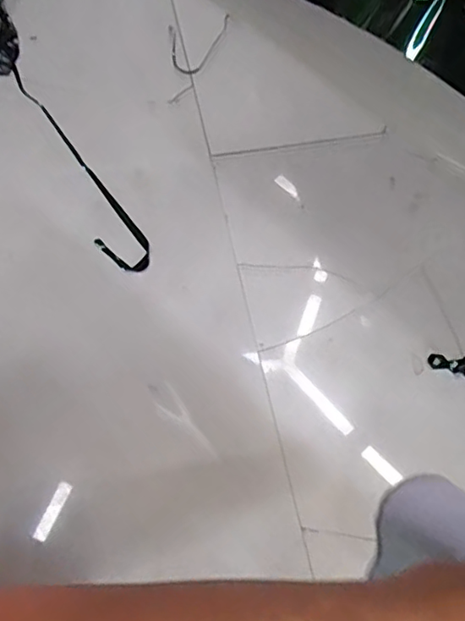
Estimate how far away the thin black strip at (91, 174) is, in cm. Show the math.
Endpoints: (11, 72), (150, 257)
Physical span: about 29.1 cm
Span in pixels = sqrt((150 - 11)^2 + (257 - 72)^2) = 231 px
Focal length: about 560 px
Depth = focal length * physical span / span in pixels = 560 * 29.1 / 231 = 70.5 cm
